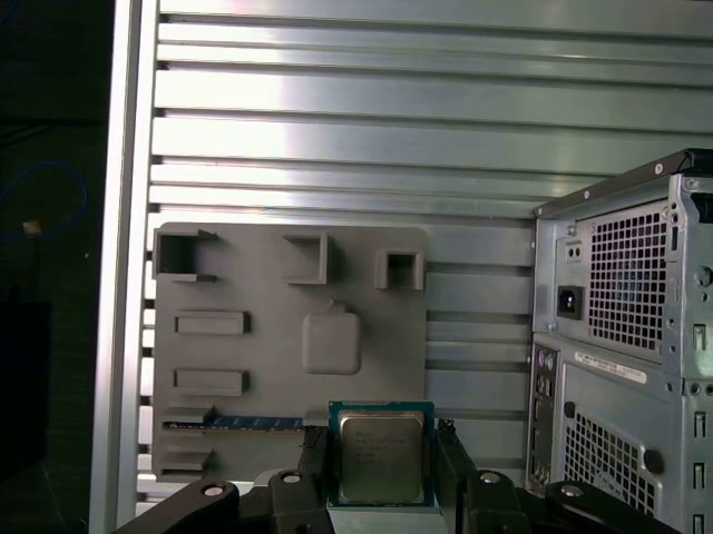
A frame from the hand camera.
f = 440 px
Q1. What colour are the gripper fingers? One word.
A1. Black

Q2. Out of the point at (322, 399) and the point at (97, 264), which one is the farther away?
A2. The point at (97, 264)

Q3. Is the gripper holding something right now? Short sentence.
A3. Yes, there's a processor chip between its fingers.

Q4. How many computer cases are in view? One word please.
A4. One

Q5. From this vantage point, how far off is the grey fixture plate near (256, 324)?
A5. Roughly 0.355 m

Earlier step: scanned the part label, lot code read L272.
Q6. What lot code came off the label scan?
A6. Lot code L272

